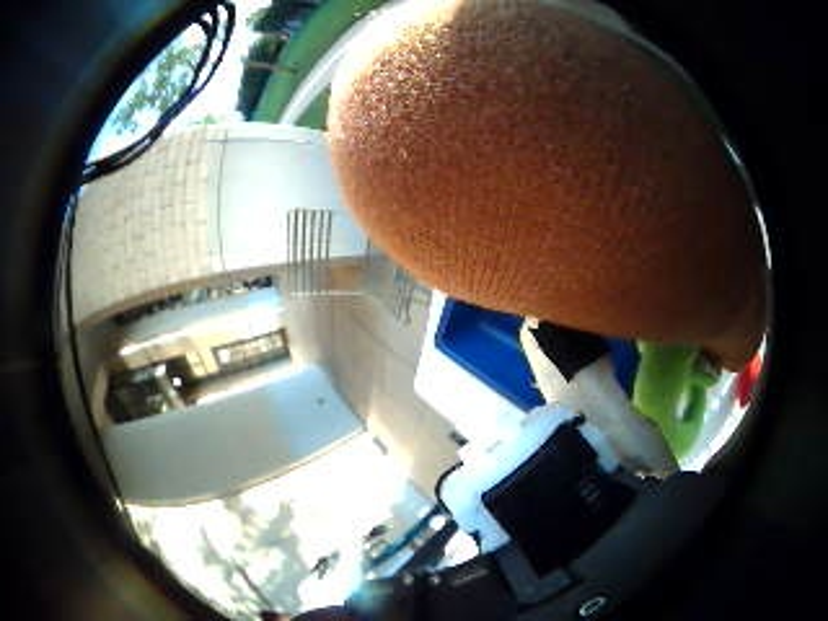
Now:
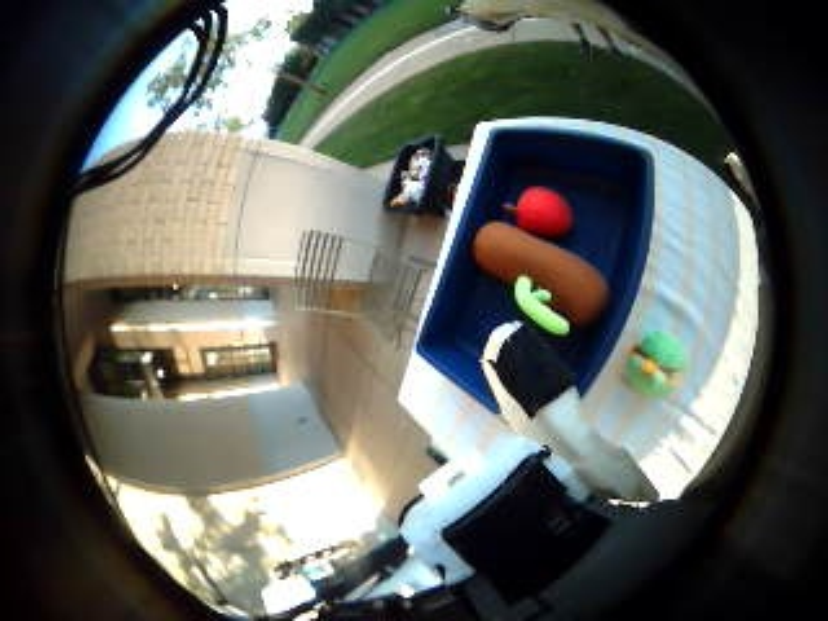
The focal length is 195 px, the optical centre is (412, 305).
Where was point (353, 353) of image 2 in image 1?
[361, 329]
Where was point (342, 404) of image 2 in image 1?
[358, 381]
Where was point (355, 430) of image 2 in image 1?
[374, 407]
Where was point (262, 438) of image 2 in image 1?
[285, 425]
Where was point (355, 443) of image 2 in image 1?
[375, 419]
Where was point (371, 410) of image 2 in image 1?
[386, 384]
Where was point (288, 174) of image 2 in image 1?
[263, 154]
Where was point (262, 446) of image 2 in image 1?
[286, 433]
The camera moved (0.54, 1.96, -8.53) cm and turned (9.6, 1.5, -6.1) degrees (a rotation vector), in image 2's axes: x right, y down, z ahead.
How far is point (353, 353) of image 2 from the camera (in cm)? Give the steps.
Same point in image 1: (361, 329)
Lens distortion: small
Corrected for the turn = (361, 329) rotated by (-9.6, -1.5, 6.1) degrees = (350, 357)
Disparity in y = 357 - 353 = 4 px, too small to triangulate
Estimated depth: about 220.1 cm
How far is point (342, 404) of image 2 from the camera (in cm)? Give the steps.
Same point in image 1: (358, 381)
Lens distortion: too large to triangulate
Estimated depth: about 246.2 cm
